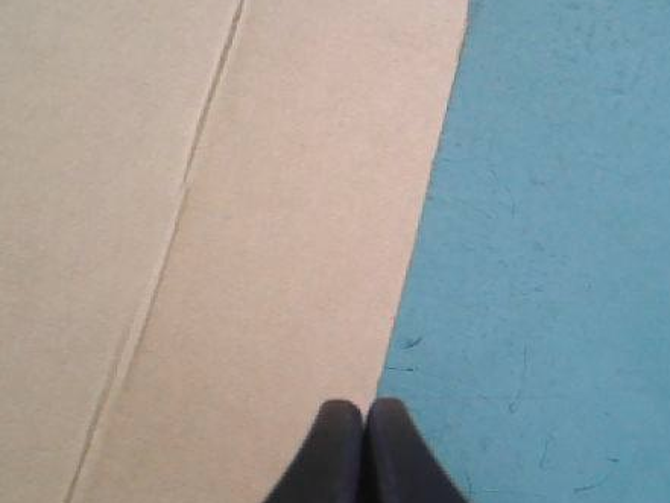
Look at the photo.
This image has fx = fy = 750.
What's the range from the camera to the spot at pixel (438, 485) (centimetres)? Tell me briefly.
Roughly 9.1 centimeters.

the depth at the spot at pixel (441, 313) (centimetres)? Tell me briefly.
Estimated at 30.4 centimeters.

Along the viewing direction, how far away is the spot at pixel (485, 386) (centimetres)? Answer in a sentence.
Its depth is about 29.6 centimeters.

